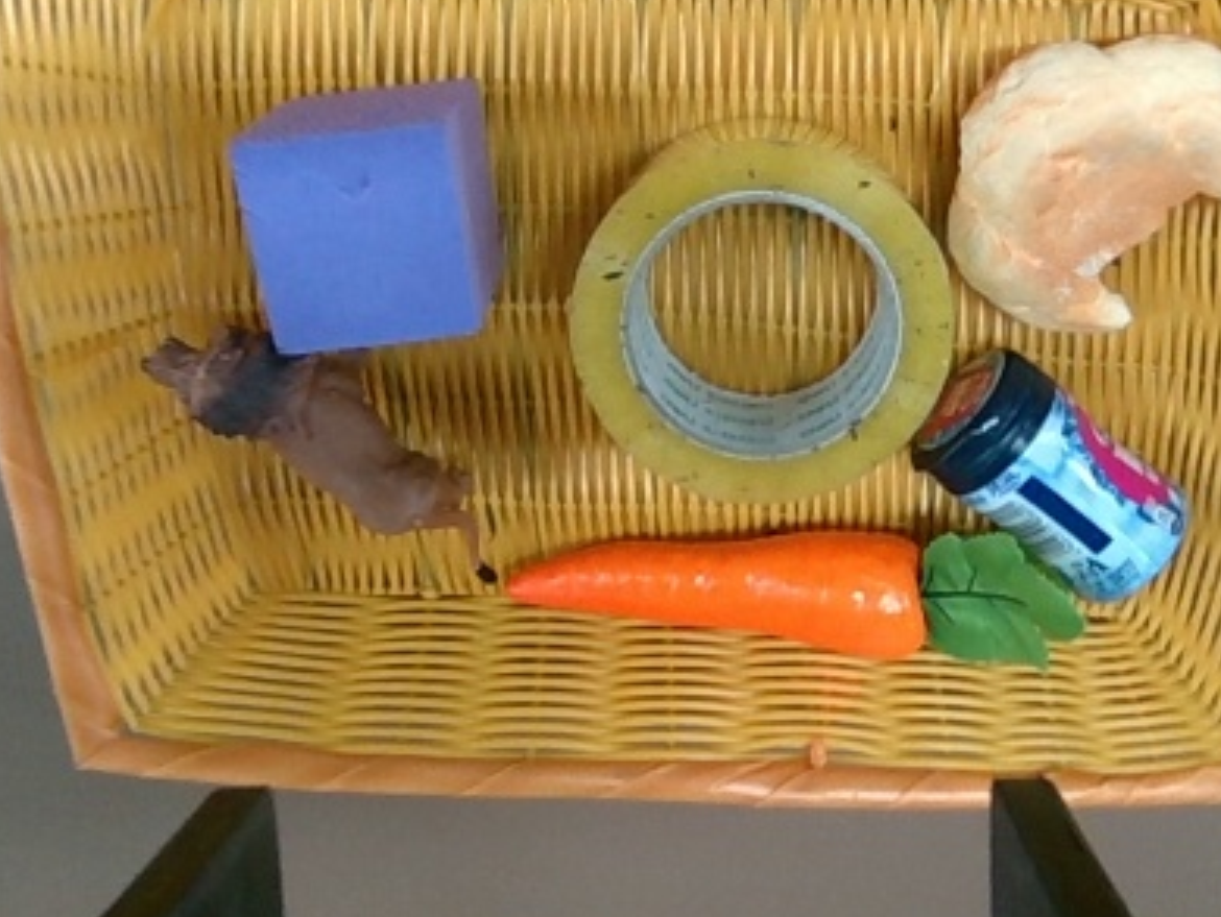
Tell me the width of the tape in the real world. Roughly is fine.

My estimate is 11 centimetres.

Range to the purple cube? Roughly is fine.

I'd estimate 33 centimetres.

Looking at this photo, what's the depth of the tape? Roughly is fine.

The tape sits about 37 centimetres away.

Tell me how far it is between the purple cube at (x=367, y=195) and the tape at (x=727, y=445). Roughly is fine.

Roughly 13 centimetres in a straight line.

